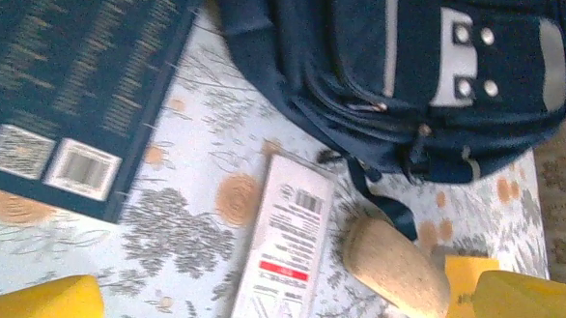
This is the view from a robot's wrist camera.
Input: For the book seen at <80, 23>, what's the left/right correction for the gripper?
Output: Left by 130 millimeters
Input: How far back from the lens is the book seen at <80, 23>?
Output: About 238 millimeters
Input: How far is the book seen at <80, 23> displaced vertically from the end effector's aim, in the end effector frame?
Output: Up by 42 millimeters
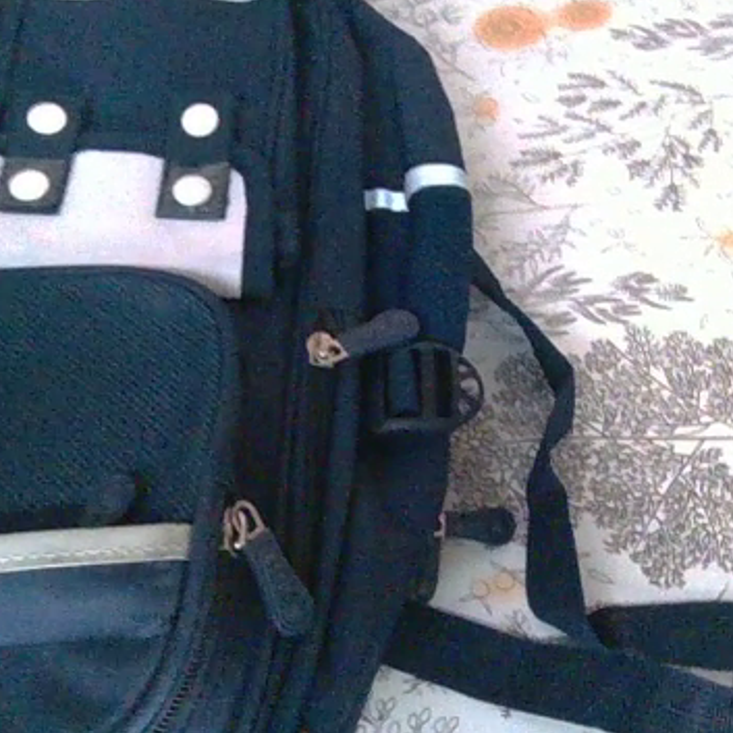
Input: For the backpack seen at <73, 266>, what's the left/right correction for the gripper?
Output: Left by 89 millimeters
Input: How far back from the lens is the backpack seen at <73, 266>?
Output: About 272 millimeters
